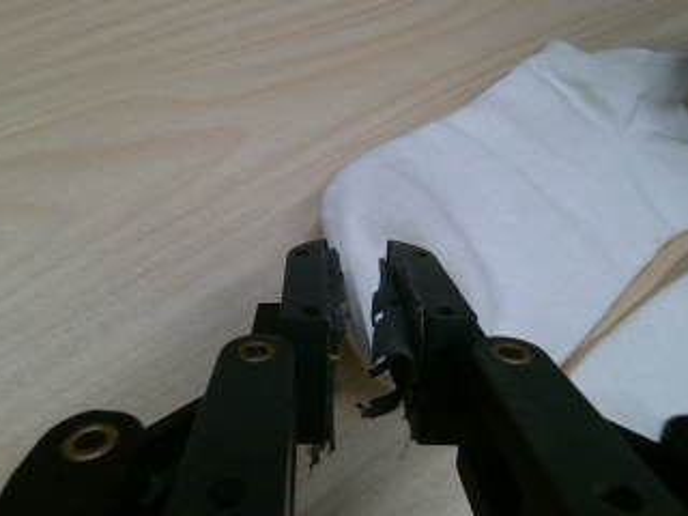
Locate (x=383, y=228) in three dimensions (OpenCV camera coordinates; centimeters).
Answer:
(1.0, -0.7, 11.9)

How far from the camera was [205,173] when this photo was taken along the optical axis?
5.43 inches

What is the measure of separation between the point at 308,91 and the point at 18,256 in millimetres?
104

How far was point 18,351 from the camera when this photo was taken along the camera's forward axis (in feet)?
0.343

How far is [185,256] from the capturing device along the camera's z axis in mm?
124

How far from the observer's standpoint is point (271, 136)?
150 millimetres

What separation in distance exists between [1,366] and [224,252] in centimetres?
5.9

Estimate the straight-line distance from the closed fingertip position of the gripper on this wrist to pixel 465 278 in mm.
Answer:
29

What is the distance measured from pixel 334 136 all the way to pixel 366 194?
4.0 cm

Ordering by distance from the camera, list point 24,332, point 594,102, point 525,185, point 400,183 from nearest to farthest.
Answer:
point 24,332 < point 400,183 < point 525,185 < point 594,102

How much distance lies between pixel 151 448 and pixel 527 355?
0.054 m

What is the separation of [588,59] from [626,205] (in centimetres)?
7.4

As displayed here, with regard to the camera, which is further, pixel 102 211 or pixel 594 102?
pixel 594 102

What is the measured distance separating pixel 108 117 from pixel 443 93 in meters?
0.118

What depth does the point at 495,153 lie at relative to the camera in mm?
164

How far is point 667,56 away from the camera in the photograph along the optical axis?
210mm

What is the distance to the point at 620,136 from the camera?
0.607 feet

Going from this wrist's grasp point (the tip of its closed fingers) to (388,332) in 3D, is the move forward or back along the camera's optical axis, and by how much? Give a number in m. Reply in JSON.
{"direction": "back", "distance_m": 0.031}

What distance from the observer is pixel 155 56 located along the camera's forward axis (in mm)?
154

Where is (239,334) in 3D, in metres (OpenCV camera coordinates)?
(-0.027, 0.020, 0.118)

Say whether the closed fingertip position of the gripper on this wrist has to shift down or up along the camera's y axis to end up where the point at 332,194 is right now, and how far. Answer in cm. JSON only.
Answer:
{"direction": "up", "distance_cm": 2.5}

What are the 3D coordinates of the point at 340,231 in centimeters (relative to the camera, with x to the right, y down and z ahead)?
(-0.1, -0.7, 11.5)

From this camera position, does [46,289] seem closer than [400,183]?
Yes

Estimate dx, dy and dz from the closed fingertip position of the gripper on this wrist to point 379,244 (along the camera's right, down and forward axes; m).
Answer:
(0.005, -0.011, 0.001)

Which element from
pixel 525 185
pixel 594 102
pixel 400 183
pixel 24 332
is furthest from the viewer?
pixel 594 102

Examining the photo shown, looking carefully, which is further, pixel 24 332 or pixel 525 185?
pixel 525 185

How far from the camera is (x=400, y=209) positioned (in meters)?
0.126
